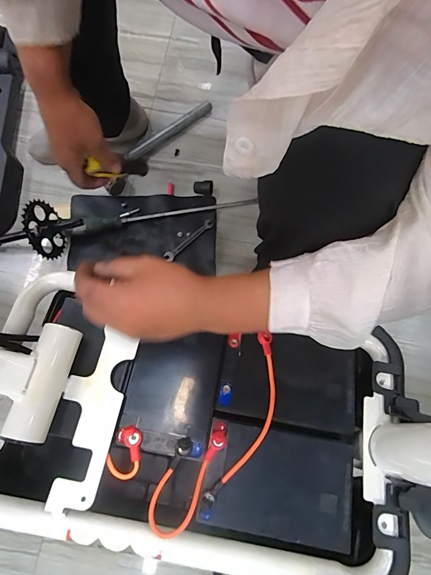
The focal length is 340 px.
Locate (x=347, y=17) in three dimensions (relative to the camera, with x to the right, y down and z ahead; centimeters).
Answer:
(5.8, -11.8, 15.0)

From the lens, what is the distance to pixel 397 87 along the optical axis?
17.1 centimetres

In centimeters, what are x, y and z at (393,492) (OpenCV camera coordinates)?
(16.9, 19.4, 32.4)

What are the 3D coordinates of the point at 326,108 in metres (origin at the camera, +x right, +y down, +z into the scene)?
(0.063, -0.102, 0.195)

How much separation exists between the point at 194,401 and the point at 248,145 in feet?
0.87

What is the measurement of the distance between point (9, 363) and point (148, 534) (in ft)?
0.69

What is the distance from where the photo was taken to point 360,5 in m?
0.14

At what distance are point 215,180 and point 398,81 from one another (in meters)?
0.57

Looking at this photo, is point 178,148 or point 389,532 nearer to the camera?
point 389,532

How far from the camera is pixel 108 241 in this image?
0.69 meters

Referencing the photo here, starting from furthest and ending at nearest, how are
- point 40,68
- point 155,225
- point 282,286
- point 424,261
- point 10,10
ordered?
1. point 155,225
2. point 40,68
3. point 10,10
4. point 282,286
5. point 424,261

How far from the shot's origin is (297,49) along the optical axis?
0.564ft

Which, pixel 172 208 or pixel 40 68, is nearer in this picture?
pixel 40 68

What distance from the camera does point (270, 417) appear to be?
0.36 m

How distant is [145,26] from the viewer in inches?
31.84

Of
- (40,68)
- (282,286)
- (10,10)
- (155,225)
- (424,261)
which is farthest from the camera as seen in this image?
(155,225)

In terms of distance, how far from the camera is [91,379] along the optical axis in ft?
1.19

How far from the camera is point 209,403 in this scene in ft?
1.22

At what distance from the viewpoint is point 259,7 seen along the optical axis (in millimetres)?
205

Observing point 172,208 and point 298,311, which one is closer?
point 298,311

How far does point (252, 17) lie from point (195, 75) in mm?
649

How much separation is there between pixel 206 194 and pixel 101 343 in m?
0.43

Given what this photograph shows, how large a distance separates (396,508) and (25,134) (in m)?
0.93
